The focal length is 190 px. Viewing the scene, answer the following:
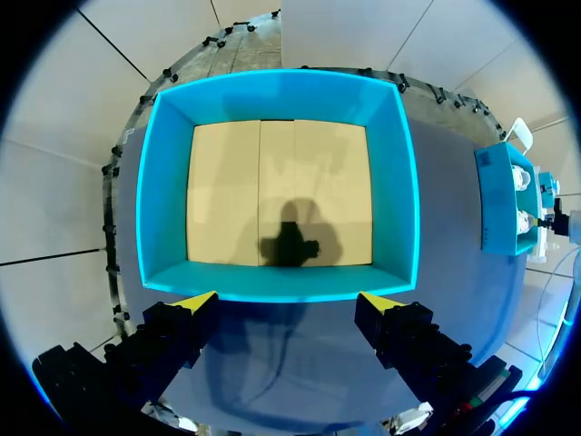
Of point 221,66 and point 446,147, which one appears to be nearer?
point 446,147

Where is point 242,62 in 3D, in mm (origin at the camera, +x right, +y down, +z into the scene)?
(-379, -1318, 1135)

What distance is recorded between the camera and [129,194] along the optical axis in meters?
0.343

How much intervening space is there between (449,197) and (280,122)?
432 millimetres

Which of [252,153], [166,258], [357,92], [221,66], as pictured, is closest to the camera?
[357,92]

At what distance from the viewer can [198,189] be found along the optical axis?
1.104 feet

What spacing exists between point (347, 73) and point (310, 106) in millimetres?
1343

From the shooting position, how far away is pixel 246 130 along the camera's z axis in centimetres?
33.6

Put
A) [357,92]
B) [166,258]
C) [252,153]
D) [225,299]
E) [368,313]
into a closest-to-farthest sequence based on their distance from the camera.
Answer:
[368,313] → [225,299] → [357,92] → [166,258] → [252,153]

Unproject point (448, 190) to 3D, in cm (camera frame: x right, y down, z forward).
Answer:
(39.3, -7.9, 34.5)

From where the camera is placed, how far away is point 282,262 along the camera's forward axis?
1.109 feet

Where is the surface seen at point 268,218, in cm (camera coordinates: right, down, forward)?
(-3.6, -0.7, 33.8)

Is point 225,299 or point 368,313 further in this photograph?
point 225,299

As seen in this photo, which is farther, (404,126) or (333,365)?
(333,365)

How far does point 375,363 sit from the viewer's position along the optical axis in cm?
34.5

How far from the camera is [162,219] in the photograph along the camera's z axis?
0.259m

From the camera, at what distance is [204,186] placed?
0.337 metres

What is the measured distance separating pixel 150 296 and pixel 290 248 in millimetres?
355

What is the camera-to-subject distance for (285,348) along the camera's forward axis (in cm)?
34.4

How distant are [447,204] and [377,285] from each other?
32.2cm

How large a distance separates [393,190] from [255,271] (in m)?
0.254

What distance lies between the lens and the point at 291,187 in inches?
13.32

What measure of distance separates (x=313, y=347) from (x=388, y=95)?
488 mm
